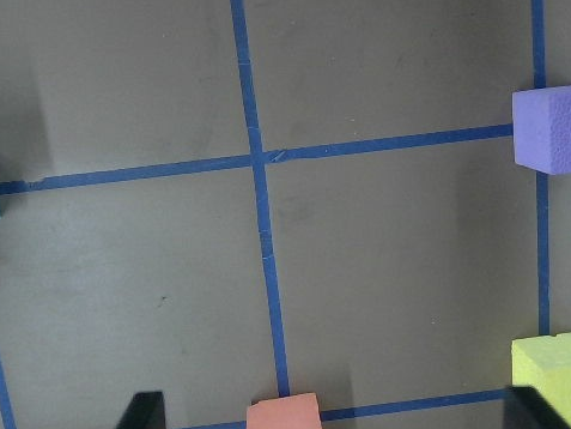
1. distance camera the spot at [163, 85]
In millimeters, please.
Roughly 443 millimeters from the viewpoint.
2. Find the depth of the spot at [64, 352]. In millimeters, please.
Maybe 488 millimeters.
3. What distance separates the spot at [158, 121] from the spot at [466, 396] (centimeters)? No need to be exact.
36 centimeters or so.
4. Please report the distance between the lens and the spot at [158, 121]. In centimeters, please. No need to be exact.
It's 45 centimeters away.
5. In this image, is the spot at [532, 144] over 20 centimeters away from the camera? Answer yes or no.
yes
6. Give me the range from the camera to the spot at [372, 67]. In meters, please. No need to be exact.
0.45 meters, roughly.
